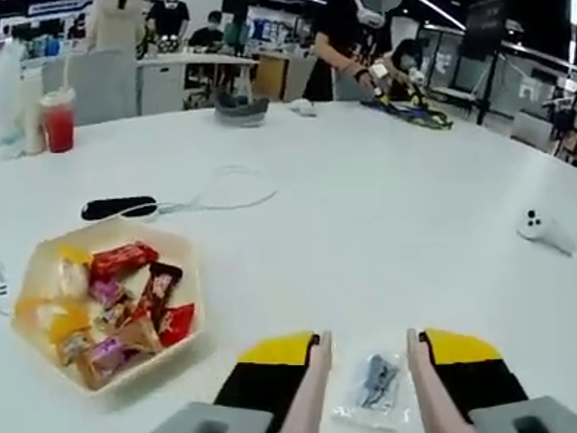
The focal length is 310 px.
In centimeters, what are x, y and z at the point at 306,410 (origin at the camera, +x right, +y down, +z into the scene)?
(0.2, 5.0, 7.0)

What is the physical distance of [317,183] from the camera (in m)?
0.55

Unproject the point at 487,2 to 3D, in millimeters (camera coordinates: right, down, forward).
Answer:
(1091, -1257, 1207)

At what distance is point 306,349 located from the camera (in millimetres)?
101

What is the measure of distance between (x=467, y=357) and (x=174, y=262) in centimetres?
29.7

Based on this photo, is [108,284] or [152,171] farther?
[152,171]

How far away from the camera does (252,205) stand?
465 mm

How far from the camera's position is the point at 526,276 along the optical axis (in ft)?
1.14

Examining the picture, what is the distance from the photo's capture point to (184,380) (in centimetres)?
21.9

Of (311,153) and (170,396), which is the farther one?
(311,153)

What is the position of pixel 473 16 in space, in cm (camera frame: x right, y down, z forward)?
(112.5, -129.5, 143.2)

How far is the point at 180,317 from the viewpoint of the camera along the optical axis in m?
0.25

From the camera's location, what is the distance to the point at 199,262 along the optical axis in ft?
1.13

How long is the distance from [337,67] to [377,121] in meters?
0.38

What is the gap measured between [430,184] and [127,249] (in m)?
0.57

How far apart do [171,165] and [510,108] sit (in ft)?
20.17

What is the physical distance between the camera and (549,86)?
383.6 centimetres

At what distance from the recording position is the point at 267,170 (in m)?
0.58

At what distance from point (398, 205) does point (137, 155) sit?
1.690 feet

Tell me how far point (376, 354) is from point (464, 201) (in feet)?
1.44

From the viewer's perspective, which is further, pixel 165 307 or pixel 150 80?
pixel 150 80

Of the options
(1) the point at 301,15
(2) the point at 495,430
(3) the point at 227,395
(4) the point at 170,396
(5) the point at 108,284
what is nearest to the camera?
(2) the point at 495,430

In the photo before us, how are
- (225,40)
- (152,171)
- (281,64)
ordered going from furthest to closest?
(281,64) → (225,40) → (152,171)
